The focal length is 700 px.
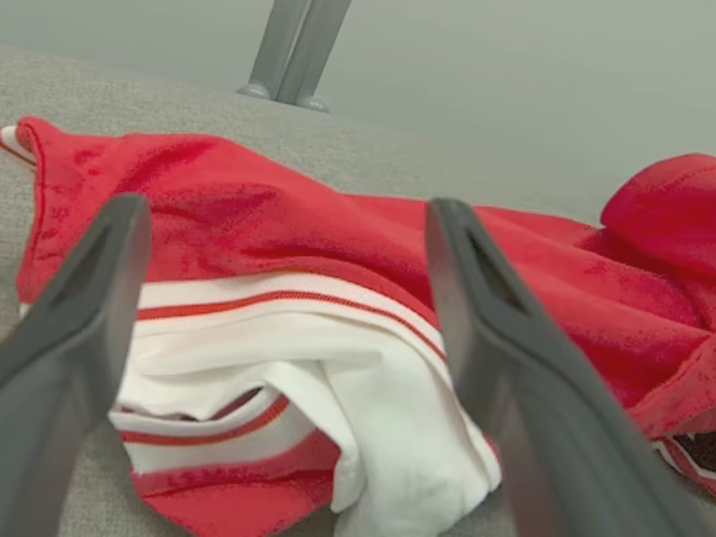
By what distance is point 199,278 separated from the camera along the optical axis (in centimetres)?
20.4

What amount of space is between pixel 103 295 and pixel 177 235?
0.384 feet

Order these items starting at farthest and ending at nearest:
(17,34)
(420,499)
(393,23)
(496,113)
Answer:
(496,113) → (393,23) → (17,34) → (420,499)

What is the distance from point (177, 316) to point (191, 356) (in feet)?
0.060

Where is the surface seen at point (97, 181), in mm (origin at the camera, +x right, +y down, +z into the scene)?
(-70, -23, 180)

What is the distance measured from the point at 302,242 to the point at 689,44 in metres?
0.755

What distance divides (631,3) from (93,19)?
560 mm

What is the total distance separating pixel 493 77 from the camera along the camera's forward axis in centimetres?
77.1

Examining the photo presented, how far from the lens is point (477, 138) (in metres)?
0.822

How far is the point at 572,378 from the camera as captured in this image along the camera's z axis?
79 mm

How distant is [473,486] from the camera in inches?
7.37

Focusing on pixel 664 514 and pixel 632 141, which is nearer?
pixel 664 514

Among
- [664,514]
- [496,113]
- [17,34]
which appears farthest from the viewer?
[496,113]

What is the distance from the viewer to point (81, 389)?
0.258ft

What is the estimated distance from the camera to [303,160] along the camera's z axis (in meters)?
0.363

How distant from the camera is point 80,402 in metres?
0.078

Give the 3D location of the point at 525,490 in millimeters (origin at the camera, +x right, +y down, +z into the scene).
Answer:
(17, 23, 77)

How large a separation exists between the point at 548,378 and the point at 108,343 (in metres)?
0.050

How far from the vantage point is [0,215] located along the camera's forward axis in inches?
9.54

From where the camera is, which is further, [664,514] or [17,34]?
[17,34]

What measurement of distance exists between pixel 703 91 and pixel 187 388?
2.737 ft

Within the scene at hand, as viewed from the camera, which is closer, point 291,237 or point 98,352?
point 98,352

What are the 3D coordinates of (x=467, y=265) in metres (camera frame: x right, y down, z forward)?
(0.014, -0.001, 0.093)
